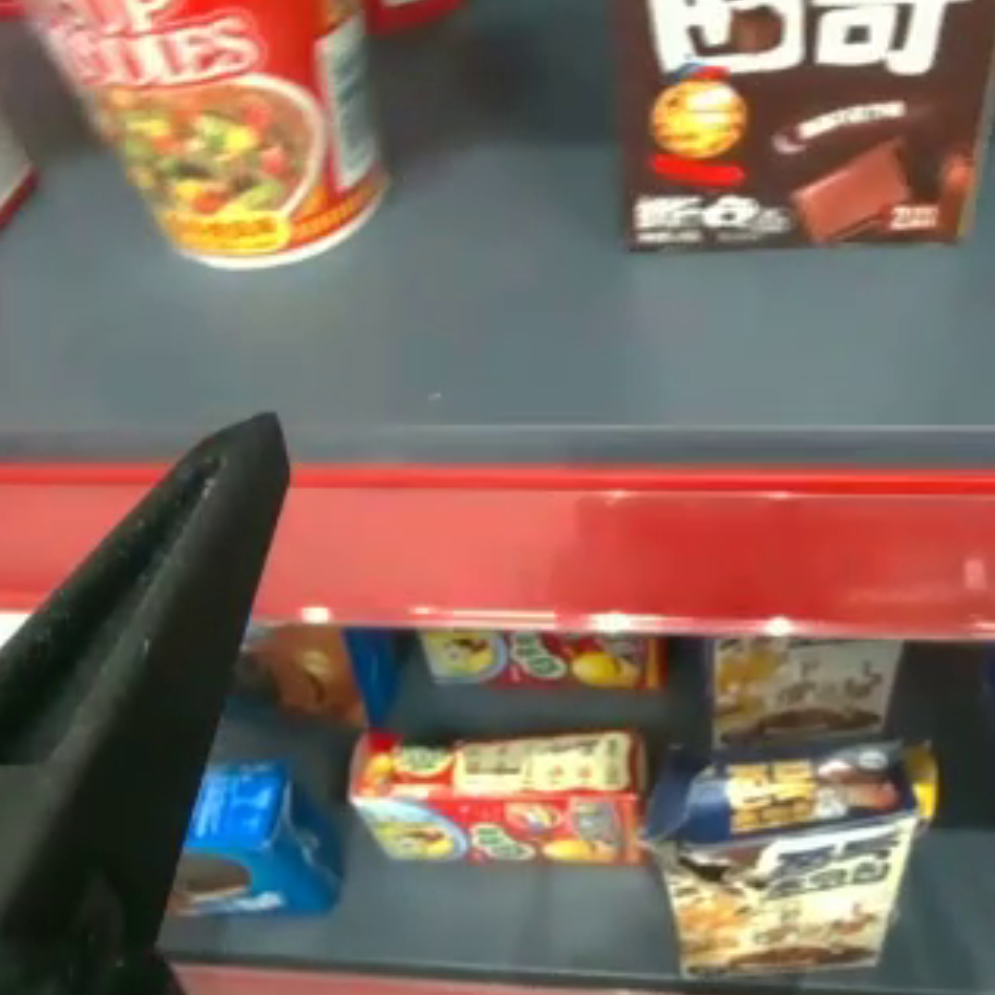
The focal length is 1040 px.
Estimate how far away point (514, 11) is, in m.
0.352
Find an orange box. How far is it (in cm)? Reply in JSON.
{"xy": [489, 801], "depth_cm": 47.6}
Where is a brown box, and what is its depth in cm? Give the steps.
Position in the image: (810, 42)
Edge pixels: (621, 92), (993, 92)
Size in pixels = 993 - 621 = 372 px
Actual size: about 8.0 cm
Depth = focal length * actual size / size in pixels = 1040 * 8.0 / 372 = 22.4 cm
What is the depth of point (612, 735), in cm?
49.0
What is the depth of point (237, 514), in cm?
10.9
